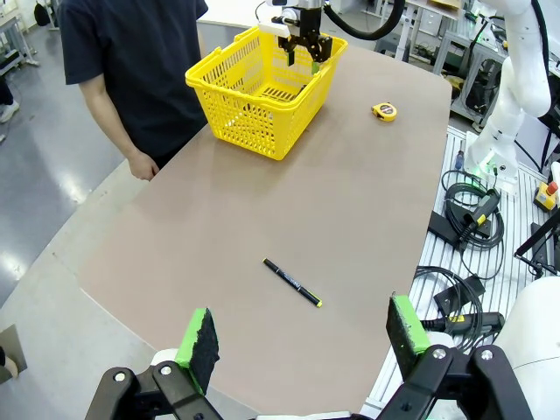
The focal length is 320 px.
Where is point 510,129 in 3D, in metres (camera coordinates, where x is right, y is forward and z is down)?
(0.722, 0.777, -0.258)

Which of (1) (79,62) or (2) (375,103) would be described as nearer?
(1) (79,62)

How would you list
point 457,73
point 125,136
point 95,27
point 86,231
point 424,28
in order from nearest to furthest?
point 95,27 < point 125,136 < point 86,231 < point 457,73 < point 424,28

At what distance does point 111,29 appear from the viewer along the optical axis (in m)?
0.595

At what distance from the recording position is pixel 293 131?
0.679 meters

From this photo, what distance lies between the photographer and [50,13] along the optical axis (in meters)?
3.262

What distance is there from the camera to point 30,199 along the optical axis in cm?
177.6

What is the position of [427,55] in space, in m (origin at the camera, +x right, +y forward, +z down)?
(1.546, 2.763, -1.634)

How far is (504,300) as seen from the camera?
0.679 m

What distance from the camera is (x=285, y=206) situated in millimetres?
654

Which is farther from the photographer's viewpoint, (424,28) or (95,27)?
(424,28)

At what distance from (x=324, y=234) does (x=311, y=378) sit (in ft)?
0.902

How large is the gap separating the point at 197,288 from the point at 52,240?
63.02 inches

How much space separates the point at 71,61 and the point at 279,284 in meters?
0.721

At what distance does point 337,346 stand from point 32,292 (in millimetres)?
1753

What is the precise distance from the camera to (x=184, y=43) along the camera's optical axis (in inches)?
30.38

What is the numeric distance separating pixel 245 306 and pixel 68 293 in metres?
1.397

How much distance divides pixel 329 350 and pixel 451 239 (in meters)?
0.498

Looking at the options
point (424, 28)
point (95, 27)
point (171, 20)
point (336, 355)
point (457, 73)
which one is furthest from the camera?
point (424, 28)

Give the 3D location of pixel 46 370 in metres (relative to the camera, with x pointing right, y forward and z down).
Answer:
(-1.172, 1.147, 0.798)

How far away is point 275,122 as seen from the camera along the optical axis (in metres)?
0.596

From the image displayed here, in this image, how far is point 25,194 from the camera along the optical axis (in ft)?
5.908

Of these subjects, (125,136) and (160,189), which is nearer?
(160,189)
